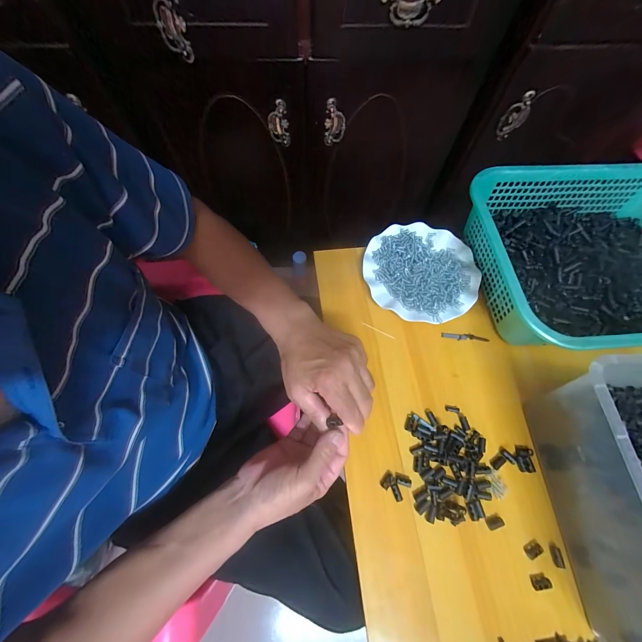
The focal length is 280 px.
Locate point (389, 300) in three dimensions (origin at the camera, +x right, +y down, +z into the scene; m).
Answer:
(0.107, -0.033, 0.439)

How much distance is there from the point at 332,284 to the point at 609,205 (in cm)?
52.1

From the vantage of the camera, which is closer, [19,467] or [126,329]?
[19,467]

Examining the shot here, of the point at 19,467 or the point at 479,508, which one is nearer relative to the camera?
the point at 19,467

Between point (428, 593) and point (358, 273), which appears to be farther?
point (358, 273)

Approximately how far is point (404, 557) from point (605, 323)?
41.0 cm

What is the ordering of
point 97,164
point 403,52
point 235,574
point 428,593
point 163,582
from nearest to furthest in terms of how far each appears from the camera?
point 97,164 < point 163,582 < point 428,593 < point 235,574 < point 403,52

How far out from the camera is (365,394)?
0.964 ft

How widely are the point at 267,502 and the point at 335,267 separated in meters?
0.34

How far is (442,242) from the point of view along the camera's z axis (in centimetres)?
48.2

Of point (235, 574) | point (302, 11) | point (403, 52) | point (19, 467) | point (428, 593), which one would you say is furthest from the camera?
point (403, 52)

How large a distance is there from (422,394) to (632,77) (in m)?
0.69

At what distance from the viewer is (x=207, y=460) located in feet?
1.42

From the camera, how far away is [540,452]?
365mm

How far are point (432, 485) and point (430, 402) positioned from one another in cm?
10.1

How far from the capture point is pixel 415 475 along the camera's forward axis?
1.158 ft

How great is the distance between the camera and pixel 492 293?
1.394ft

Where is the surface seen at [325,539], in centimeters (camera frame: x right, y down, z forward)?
(0.6, 28.4, 36.6)

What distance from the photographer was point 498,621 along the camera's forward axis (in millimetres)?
304

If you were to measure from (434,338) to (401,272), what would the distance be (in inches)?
4.56

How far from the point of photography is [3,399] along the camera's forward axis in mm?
172

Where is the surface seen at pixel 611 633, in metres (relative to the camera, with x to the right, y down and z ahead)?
(0.305, 0.329, 0.295)

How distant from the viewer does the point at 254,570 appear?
0.36 metres
